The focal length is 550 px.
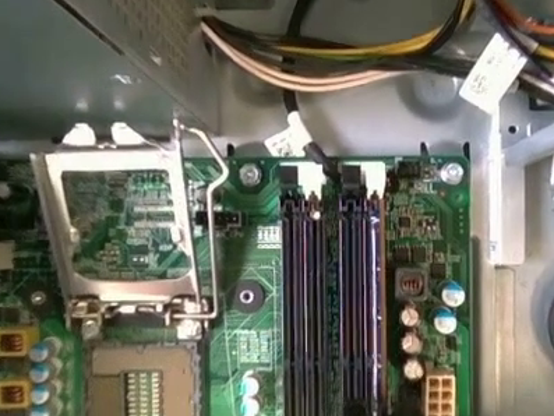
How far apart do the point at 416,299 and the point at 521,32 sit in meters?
0.09

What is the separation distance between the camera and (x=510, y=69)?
165 millimetres

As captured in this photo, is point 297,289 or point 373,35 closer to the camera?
point 297,289

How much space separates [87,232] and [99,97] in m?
0.07

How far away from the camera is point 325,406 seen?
18.1 centimetres

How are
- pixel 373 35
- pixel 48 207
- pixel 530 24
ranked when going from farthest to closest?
pixel 373 35 > pixel 48 207 > pixel 530 24

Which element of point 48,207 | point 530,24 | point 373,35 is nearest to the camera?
point 530,24

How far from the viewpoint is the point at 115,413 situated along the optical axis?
0.20m

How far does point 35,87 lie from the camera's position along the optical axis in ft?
0.48

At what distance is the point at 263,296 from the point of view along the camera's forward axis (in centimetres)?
19.7

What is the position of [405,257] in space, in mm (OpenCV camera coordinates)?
(46, 18, 191)

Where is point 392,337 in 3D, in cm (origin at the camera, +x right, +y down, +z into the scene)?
(4.0, 4.5, 18.5)

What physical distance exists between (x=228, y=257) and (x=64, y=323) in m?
0.06

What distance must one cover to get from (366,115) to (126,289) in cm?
10.7

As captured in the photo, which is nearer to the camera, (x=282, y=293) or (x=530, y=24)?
(x=530, y=24)

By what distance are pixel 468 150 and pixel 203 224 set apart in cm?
10.0

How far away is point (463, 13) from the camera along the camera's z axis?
7.15 inches

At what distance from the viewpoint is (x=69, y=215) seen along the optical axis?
0.635 ft

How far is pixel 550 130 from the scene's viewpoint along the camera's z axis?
147 mm

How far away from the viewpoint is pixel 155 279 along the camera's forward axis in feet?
0.66

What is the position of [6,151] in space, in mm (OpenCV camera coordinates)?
(-99, -20, 217)

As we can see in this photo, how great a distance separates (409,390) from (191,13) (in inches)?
5.56
